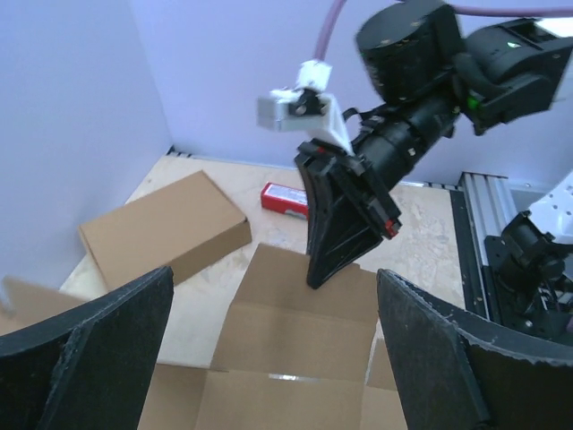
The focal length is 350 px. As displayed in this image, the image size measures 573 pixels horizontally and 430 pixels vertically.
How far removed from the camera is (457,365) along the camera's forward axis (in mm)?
78

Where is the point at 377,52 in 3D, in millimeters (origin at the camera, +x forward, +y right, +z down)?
(258, 63, -123)

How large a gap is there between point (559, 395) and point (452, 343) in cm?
3.0

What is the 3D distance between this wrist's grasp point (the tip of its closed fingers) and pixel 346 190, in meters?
0.156

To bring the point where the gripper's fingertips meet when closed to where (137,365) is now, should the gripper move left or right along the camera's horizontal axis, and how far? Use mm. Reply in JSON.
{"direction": "left", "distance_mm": 42}

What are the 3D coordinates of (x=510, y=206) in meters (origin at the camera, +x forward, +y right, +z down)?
(0.734, 0.464, -0.024)

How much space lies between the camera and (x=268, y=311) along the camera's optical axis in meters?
0.326

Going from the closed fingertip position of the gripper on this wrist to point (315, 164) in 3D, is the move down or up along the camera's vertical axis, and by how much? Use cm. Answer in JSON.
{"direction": "up", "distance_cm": 6.8}

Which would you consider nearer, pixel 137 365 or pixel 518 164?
pixel 137 365

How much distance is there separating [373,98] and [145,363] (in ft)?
2.332

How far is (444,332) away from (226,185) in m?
0.752

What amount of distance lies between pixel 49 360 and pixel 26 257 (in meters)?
0.611

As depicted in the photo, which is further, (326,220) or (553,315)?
(553,315)

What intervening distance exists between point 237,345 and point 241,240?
35.7 cm

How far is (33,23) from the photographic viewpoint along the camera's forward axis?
0.513 meters

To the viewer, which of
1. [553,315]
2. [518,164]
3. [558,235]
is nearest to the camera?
[558,235]

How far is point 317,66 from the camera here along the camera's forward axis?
0.254 meters

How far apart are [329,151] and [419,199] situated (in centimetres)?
53.9

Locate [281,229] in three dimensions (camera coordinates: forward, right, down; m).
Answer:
(0.708, -0.022, 0.024)

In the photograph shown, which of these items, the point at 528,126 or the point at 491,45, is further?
the point at 528,126

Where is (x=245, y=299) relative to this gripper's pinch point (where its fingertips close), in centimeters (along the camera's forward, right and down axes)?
(16.7, -3.4, 4.9)

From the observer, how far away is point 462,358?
0.250 feet

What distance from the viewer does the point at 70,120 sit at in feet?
1.969

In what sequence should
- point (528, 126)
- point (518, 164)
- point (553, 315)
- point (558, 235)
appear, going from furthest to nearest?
point (518, 164), point (528, 126), point (553, 315), point (558, 235)

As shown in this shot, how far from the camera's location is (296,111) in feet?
0.824

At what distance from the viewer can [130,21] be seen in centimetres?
70.8

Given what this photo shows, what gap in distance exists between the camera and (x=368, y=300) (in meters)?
0.361
